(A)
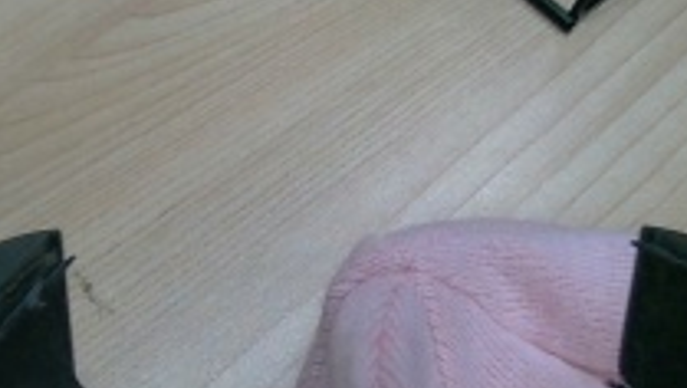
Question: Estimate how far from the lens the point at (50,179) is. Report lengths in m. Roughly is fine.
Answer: It's about 0.20 metres away.

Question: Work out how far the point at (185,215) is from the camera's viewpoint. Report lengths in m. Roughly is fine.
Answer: It's roughly 0.20 metres from the lens.

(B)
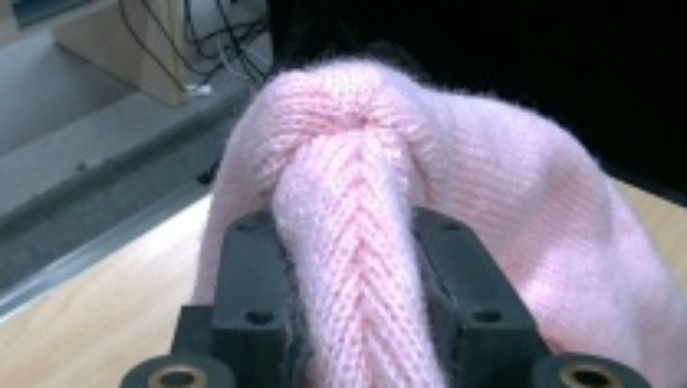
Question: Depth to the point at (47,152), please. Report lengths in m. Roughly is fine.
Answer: Depth: 1.62 metres.

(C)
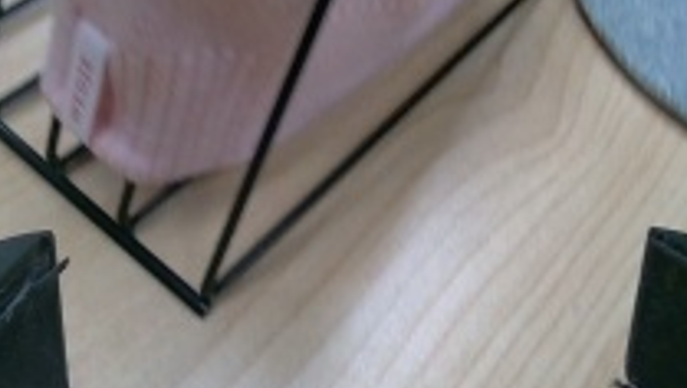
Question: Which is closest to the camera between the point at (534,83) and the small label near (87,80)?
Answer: Closer: the small label near (87,80)

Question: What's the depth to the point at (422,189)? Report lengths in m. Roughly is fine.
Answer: 0.22 metres, roughly.

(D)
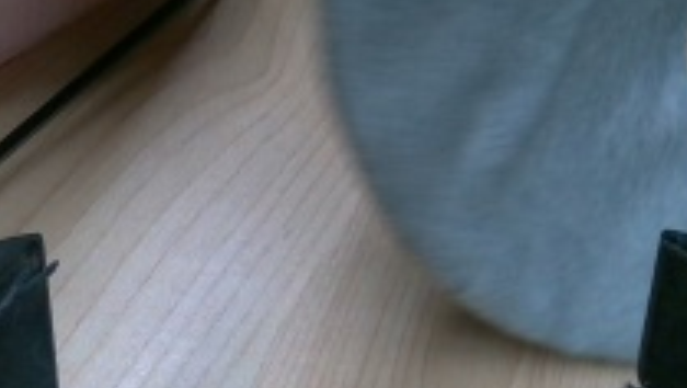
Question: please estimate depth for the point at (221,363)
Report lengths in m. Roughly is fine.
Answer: Around 0.17 metres.

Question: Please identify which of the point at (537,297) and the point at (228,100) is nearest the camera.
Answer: It's the point at (537,297).

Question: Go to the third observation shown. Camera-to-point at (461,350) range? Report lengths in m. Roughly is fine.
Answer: About 0.19 metres.

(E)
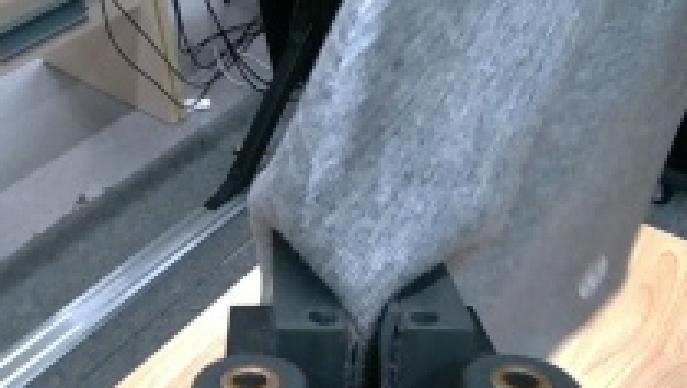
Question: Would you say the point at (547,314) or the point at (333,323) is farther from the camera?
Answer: Looks like the point at (547,314).

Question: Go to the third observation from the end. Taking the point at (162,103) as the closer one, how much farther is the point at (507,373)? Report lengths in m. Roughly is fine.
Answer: by 0.03 metres

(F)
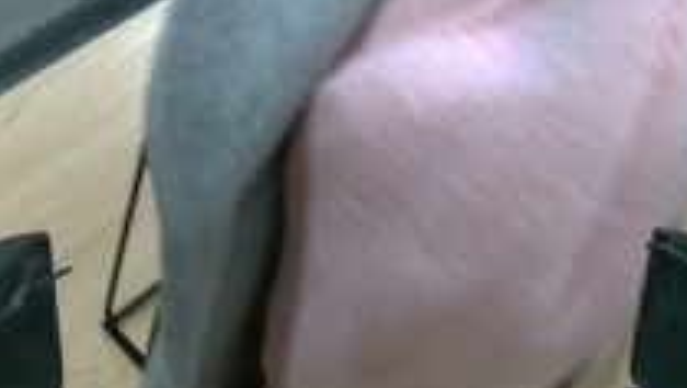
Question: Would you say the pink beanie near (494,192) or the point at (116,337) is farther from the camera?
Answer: The point at (116,337), by depth.

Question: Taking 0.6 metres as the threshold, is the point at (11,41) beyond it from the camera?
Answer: yes

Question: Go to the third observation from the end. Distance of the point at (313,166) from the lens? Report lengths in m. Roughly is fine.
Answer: I'd say 0.22 metres.

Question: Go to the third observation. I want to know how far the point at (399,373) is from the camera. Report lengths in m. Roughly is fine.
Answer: 0.19 metres.

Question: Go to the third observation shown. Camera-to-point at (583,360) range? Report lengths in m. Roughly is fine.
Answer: Maybe 0.20 metres.

